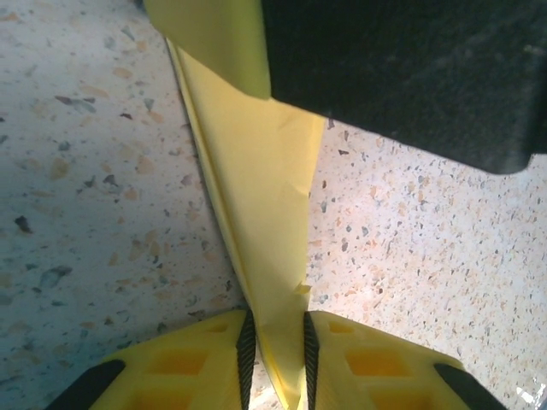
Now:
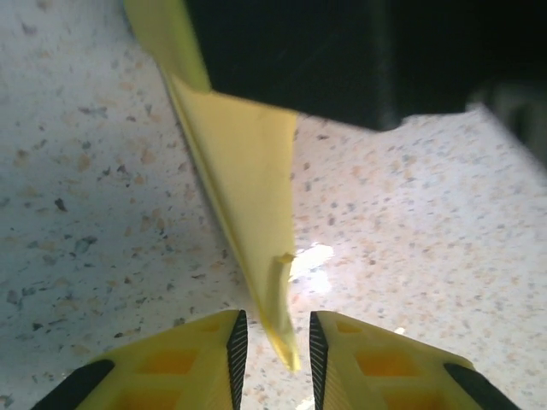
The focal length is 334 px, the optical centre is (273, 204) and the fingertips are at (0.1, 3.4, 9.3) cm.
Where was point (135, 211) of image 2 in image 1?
[123, 234]
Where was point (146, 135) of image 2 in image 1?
[144, 138]
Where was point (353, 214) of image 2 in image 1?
[366, 239]
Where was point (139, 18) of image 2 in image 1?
out of view
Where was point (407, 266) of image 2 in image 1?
[412, 293]
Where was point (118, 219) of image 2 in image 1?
[101, 243]
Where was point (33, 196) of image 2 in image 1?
out of view
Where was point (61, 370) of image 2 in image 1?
out of view
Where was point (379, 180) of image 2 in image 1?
[393, 202]
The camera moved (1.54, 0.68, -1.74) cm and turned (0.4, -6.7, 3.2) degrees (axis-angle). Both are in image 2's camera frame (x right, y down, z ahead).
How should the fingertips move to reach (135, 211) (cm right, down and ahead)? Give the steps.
Same point in image 1: (123, 234)
Lens distortion: small
Corrected for the turn = (123, 234) rotated by (-0.4, 6.7, -3.2) degrees = (170, 242)
Parallax in x = 170 - 135 = 35 px
Pixels from centre = 170 - 273 = -103 px
Depth = (focal length * move right - pixels from centre * move ahead) / parallax = (334 * 1.54 - (-103) * (-1.74)) / 35 = (514.36 - 179.22) / 35 = 335.14 / 35 = 9.6 cm
Right of the camera = (x - centre x) * depth / focal length = (135 - 273) * 9.6 / 334 = -4.0 cm
Down from the camera = (y - centre y) * depth / focal length = (211 - 204) * 9.6 / 334 = 0.2 cm
From the fingertips = (right, down, depth) - fingertips = (-4.0, 0.2, 9.6) - (0.1, 3.4, 9.3) = (-4.1, -3.2, 0.3) cm
Between the fingers? no
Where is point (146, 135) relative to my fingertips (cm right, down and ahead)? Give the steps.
Same point in image 1: (144, 138)
Lens distortion: small
Corrected for the turn = (144, 138) rotated by (-0.4, 6.7, -3.2) degrees = (184, 149)
Parallax in x = 184 - 146 = 38 px
Pixels from centre = 184 - 273 = -89 px
Depth = (focal length * move right - pixels from centre * move ahead) / parallax = (334 * 1.54 - (-89) * (-1.74)) / 38 = (514.36 - 154.86) / 38 = 359.5 / 38 = 9.5 cm
Right of the camera = (x - centre x) * depth / focal length = (146 - 273) * 9.5 / 334 = -3.6 cm
Down from the camera = (y - centre y) * depth / focal length = (135 - 204) * 9.5 / 334 = -2.0 cm
From the fingertips = (right, down, depth) - fingertips = (-3.6, -2.0, 9.5) - (0.1, 3.4, 9.3) = (-3.7, -5.4, 0.2) cm
Between the fingers? no
